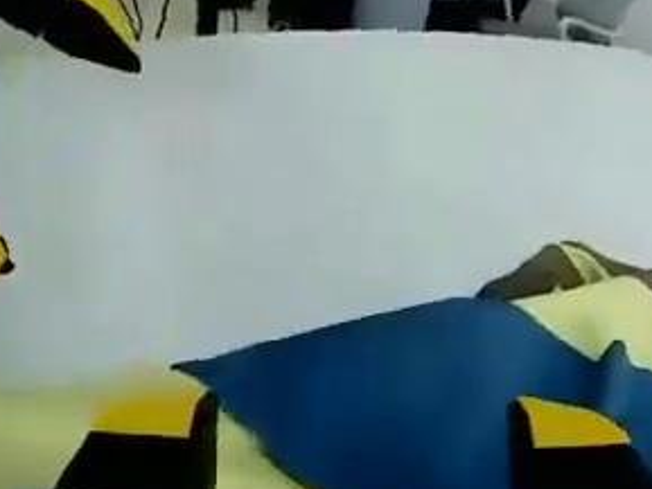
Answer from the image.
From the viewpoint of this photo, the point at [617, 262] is 25.0 centimetres away.
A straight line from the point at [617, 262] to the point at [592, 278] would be 4.2 centimetres long.
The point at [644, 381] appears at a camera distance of 18.4 centimetres.
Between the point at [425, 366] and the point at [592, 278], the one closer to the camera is the point at [425, 366].
